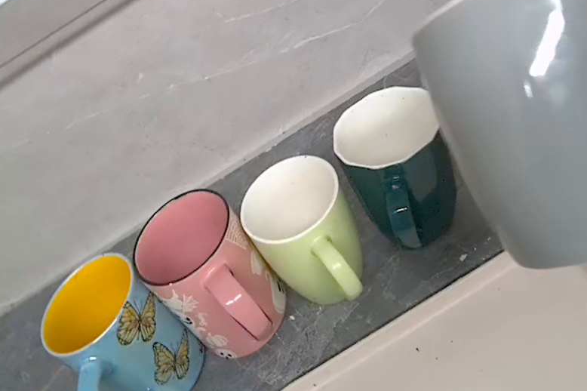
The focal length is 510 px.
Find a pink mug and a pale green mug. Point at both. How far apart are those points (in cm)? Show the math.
Pink mug: at (225, 266), depth ≈ 36.7 cm
Pale green mug: at (316, 238), depth ≈ 36.7 cm
Difference across the image ≈ 6.8 cm
Depth difference = 36.7 − 36.7 = 0.0 cm
Distance = √(difference across the image² + depth difference²) = √(6.8² + 0.0²) = 6.8 cm
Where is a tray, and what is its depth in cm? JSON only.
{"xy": [533, 361], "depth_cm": 34.2}
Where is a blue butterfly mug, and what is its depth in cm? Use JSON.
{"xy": [130, 352], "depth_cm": 38.2}
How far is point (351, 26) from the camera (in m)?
0.618
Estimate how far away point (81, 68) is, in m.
0.555
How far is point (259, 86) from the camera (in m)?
0.624
